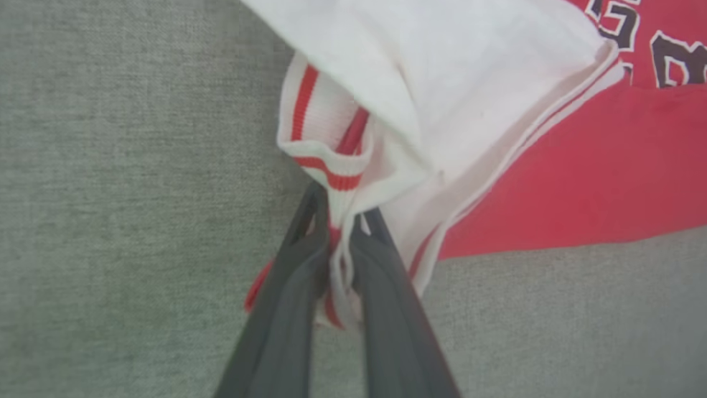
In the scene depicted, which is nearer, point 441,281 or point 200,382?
point 200,382

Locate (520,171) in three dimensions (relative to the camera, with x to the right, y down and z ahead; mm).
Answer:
(74, -12, 156)

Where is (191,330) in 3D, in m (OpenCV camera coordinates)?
(-0.054, 0.044, 0.121)

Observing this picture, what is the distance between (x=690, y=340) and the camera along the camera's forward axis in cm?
21.9

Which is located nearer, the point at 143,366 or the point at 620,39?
the point at 143,366

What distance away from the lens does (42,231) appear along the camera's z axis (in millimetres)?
105

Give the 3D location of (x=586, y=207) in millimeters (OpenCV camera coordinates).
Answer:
(115, 4, 173)

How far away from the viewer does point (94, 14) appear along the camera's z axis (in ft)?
0.35

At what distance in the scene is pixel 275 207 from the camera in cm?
12.6

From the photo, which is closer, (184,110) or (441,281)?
(184,110)

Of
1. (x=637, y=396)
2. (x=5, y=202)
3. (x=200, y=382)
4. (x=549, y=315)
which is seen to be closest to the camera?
(x=5, y=202)

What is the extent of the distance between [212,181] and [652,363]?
25.9 cm

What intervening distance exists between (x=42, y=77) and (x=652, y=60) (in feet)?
0.91

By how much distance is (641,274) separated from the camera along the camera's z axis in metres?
0.19

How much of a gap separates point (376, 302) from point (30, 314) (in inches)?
4.34

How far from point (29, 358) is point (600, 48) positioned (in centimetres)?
22.8

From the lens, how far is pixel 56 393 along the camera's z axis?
11.0cm

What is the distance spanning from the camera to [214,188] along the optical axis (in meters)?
0.12

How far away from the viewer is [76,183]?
10.7 centimetres

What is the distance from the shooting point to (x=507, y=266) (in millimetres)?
161

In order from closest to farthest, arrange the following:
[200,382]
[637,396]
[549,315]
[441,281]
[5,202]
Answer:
1. [5,202]
2. [200,382]
3. [441,281]
4. [549,315]
5. [637,396]

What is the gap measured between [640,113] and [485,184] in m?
0.12

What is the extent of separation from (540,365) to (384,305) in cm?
14.8
